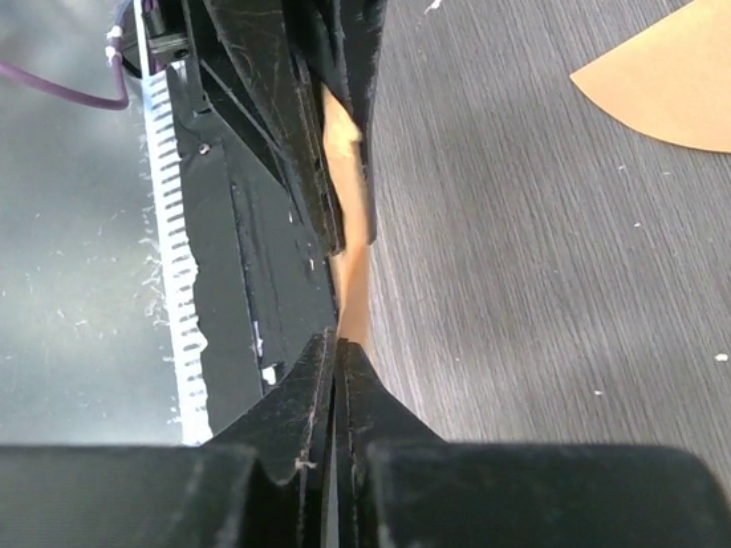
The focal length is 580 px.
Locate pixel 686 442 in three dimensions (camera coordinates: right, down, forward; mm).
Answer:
(163, 86, 295)

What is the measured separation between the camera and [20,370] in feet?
1.483

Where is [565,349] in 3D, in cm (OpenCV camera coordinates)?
(11.1, 4.2, 32.2)

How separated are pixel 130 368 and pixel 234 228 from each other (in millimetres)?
130

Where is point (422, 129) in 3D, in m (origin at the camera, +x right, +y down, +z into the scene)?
(0.037, -0.094, 0.377)

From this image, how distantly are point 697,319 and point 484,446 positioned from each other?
317 mm

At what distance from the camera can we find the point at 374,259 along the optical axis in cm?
37.0

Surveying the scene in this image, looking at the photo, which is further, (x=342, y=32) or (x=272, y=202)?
(x=272, y=202)

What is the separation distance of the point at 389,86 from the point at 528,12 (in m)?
0.098

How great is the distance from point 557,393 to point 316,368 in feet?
0.786

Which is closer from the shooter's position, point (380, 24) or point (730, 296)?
point (380, 24)

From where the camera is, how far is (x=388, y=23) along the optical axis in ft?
1.315

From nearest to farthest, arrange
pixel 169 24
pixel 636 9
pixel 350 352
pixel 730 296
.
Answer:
pixel 350 352
pixel 169 24
pixel 730 296
pixel 636 9

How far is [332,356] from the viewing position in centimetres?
12.5

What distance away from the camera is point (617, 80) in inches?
13.37

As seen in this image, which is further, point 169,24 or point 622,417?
point 622,417

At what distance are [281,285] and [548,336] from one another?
174 mm

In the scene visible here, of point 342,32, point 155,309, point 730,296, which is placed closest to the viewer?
point 342,32

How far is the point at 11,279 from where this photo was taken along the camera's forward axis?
0.475 meters

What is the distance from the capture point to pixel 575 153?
34.1 cm

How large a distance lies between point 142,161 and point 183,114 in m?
0.050

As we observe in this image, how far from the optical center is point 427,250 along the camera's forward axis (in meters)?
0.360

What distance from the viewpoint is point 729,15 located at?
32.5cm
